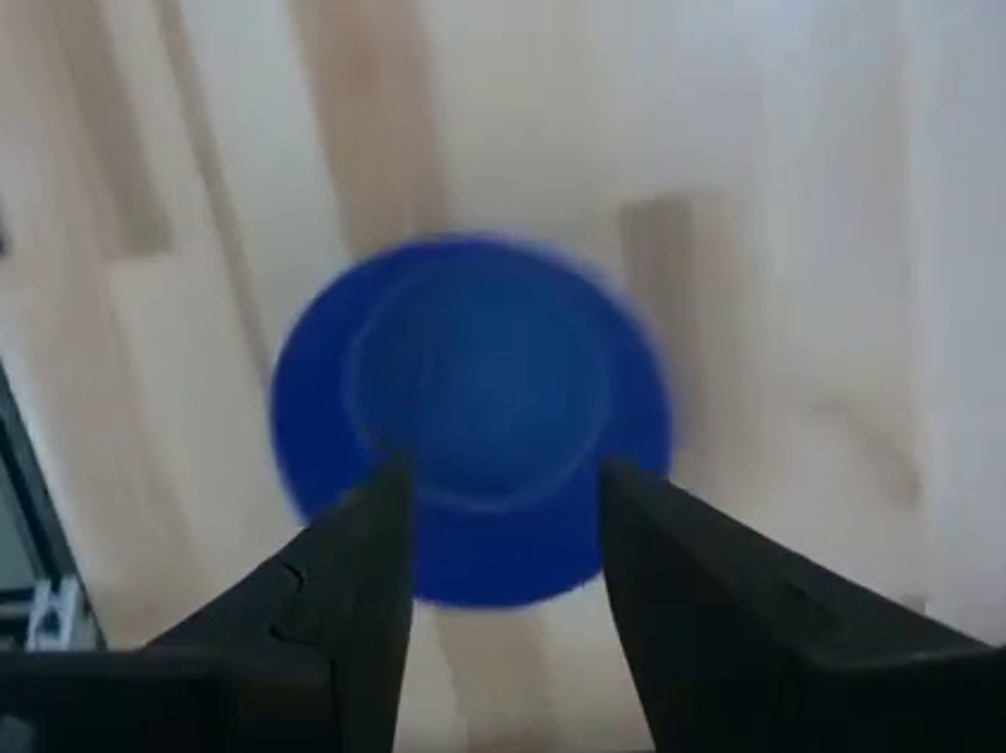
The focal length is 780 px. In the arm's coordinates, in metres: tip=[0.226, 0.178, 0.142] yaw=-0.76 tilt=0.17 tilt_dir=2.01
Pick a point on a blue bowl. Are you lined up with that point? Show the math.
Blue bowl: at (470, 420)
Going straight down, the gripper lands at: (536, 270)
Error right in the image ≈ -0.020 m
Error up in the image ≈ -0.050 m
Image right, in the arm's axes = (cos(yaw), sin(yaw)) = (cos(-0.76), sin(-0.76)) = (0.725, -0.689)
Image up, in the arm's axes = (-sin(yaw), cos(yaw)) = (0.689, 0.725)
Move = error right × image right + error up × image up = -0.020 × (0.725, -0.689) + (-0.050) × (0.689, 0.725) = (-0.049, -0.022) m
Target = tip + move = (0.226, 0.178) + (-0.049, -0.022) = (0.177, 0.156) m
Length of the move = √((-0.049)² + (-0.022)²) = 0.054 m
Lined up (within 0.02 m)? 0.054 ≥ 0.02, so no
